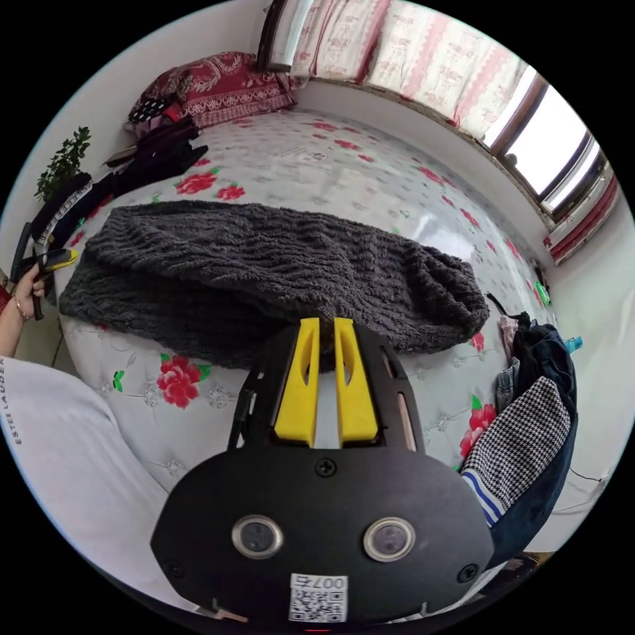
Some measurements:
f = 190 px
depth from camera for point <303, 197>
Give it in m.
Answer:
Somewhere near 0.537m.
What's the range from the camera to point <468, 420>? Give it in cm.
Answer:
37.3cm.
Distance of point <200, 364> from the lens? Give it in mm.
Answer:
317mm from the camera.
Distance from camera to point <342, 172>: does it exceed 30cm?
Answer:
Yes.
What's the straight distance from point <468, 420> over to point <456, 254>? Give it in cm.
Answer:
Around 62.6cm, point to point.
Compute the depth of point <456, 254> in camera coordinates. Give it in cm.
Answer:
Somewhere near 61.1cm.
